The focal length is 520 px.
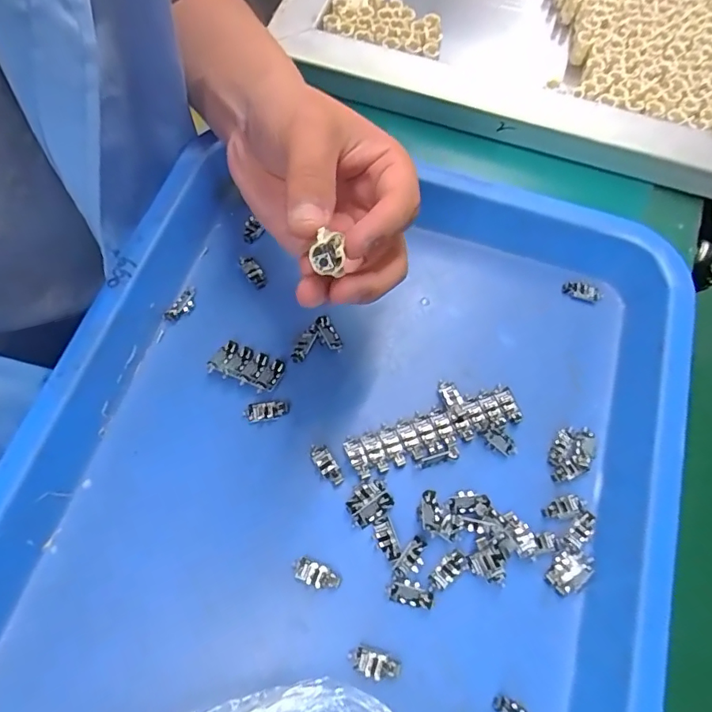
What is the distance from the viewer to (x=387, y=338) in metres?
0.335

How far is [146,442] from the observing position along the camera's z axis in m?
0.309

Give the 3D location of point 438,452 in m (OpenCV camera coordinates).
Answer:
(0.048, 0.057, 0.302)

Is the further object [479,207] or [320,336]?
[479,207]

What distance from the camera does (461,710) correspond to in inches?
10.30

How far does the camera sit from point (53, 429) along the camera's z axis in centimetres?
27.8

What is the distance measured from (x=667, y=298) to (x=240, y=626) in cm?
31.6

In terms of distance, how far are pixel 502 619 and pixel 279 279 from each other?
242 mm

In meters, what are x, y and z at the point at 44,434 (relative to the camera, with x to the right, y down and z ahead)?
(-0.165, 0.042, 0.275)

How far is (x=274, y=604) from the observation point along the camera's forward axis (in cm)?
27.7

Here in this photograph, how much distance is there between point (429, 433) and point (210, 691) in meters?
0.176

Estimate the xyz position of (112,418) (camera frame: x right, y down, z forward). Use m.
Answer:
(-0.146, 0.037, 0.309)

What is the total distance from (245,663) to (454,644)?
0.109 meters

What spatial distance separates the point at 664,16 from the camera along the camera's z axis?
443mm

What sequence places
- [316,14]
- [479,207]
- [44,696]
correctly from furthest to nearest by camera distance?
[316,14] → [479,207] → [44,696]

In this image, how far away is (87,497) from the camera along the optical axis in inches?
11.61

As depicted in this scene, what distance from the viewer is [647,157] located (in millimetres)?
389

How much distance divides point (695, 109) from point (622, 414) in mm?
259

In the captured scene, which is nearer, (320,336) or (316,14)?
(320,336)

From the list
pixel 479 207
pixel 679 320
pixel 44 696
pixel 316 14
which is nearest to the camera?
pixel 44 696

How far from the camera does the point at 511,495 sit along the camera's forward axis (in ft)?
0.981

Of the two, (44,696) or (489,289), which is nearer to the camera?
(44,696)

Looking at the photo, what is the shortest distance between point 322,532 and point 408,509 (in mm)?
50
